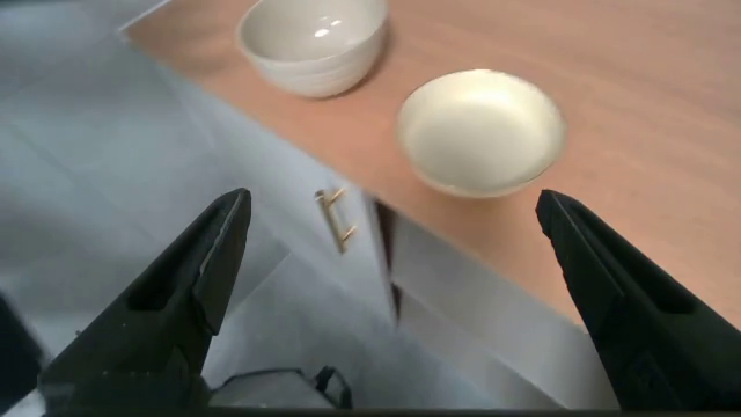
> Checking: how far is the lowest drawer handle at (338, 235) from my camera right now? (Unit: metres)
0.561
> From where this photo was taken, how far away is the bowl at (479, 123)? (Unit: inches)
14.6
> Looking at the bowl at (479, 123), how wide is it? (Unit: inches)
5.5
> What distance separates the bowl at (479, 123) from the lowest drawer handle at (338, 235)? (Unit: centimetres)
27.3
